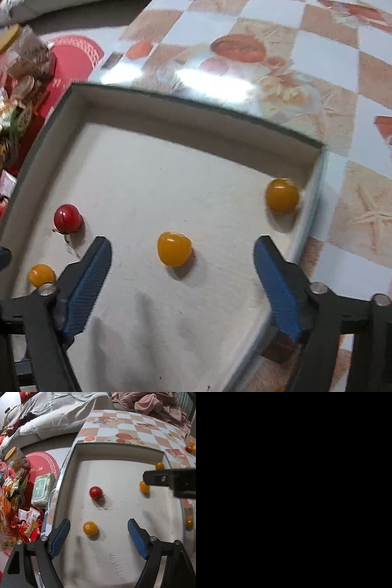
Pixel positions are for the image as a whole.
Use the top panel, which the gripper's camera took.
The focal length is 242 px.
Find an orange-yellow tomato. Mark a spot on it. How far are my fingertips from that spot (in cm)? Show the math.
Where the fingertips would meet: at (184, 245), depth ≈ 12.9 cm
Orange-yellow tomato: at (174, 249), depth ≈ 14.0 cm
Forward = object depth - fingertip depth = 14.0 - 12.9 = 1.1 cm
Right of the fingertips ≈ -0.6 cm
Down from the fingertips ≈ 0.6 cm
Total distance = √(forward² + right² + down²) = √(1.1² + (-0.6)² + 0.6²) = 1.4 cm
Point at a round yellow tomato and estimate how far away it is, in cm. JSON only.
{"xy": [282, 195], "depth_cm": 13.2}
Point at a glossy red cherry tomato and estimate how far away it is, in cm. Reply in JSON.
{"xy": [67, 218], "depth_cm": 16.2}
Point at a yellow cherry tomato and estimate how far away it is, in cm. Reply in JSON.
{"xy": [41, 274], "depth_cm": 15.6}
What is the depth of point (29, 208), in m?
0.188
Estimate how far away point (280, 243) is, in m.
0.141
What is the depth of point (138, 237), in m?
0.164
